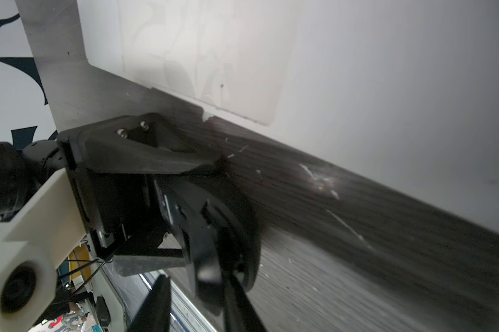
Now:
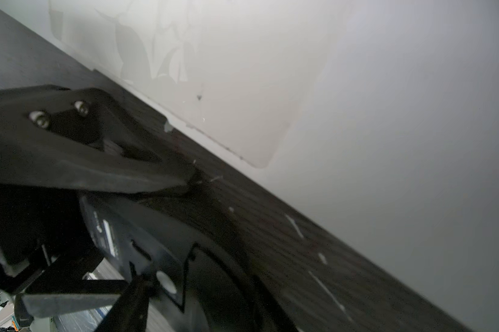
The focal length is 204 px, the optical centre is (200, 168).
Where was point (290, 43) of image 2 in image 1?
[275, 32]
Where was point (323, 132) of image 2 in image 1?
[309, 86]
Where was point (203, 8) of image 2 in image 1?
[217, 25]
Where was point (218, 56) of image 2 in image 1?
[231, 54]
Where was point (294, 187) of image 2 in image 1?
[298, 136]
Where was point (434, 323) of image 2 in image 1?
[439, 230]
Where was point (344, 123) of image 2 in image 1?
[321, 75]
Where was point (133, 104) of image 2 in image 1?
[178, 106]
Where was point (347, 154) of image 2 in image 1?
[329, 97]
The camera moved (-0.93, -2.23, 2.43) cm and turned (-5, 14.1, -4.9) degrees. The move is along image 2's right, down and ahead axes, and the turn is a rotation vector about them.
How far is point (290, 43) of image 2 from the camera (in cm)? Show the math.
Match in image 1: (275, 32)
Lens distortion: small, but non-square pixels can throw off triangulation
Depth: about 5.1 cm
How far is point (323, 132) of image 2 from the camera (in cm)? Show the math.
Match in image 1: (309, 86)
Lens distortion: small, but non-square pixels can throw off triangulation
Depth: about 5.3 cm
